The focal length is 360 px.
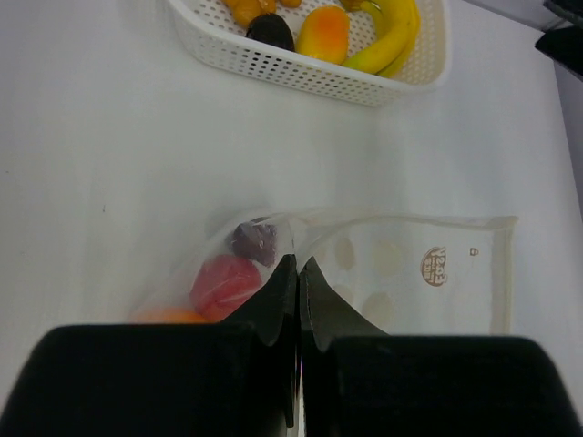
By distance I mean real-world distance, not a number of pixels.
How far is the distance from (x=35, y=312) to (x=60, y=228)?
0.247 ft

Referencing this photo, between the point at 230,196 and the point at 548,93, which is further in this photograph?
the point at 548,93

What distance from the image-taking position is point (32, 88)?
338 millimetres

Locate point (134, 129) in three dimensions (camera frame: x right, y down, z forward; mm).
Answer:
(-168, -93, 366)

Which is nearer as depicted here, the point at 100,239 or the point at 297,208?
the point at 100,239

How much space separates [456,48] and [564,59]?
14.33 inches

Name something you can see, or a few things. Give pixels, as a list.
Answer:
- red fruit (223,284)

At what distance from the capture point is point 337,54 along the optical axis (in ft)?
1.359

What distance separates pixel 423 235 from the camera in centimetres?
49.7

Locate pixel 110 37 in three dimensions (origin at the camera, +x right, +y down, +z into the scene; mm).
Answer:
(-198, -194, 376)

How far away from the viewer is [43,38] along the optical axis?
35.1cm

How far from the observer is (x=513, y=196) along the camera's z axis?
0.565 metres

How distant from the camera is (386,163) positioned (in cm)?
48.0

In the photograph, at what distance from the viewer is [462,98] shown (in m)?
0.565

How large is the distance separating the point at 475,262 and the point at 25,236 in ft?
1.821

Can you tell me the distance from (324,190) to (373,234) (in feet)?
0.293

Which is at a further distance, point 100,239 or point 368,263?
point 368,263

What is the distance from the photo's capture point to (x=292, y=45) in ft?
1.329
